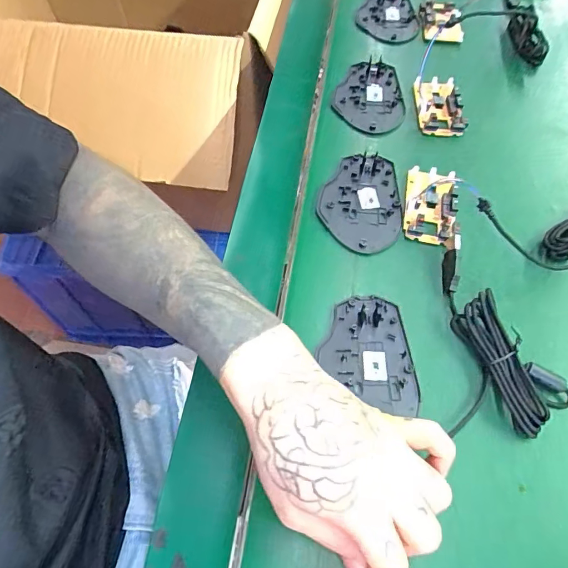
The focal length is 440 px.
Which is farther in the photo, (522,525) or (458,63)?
(458,63)

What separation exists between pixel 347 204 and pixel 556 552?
0.948 feet

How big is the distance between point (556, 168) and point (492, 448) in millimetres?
287

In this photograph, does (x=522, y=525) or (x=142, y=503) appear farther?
(x=142, y=503)

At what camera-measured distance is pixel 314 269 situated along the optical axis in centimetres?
36.4

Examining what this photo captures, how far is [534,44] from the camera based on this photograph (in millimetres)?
505

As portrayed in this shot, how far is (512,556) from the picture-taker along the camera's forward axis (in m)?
0.265

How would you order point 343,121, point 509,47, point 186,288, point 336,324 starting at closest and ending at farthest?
point 186,288 < point 336,324 < point 343,121 < point 509,47

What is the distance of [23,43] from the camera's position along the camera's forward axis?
54.8cm

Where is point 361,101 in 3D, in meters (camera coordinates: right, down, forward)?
(0.083, -0.195, 0.465)

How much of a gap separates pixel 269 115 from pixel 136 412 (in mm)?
341

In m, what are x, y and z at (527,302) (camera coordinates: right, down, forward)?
(0.195, 0.015, 0.349)

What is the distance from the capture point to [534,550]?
269 mm

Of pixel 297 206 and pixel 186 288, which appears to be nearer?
pixel 186 288

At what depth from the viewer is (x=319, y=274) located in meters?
0.362

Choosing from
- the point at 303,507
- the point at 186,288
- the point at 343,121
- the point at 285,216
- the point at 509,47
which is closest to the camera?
the point at 303,507

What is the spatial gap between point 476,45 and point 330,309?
1.342 feet

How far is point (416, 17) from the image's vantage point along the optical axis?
1.793 ft

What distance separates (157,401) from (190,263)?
238 mm

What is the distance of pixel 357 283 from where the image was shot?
35.4 centimetres

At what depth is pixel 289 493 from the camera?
0.223 metres

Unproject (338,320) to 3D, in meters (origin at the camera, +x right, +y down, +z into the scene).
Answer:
(0.042, 0.029, 0.337)

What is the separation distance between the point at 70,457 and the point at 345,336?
0.721ft
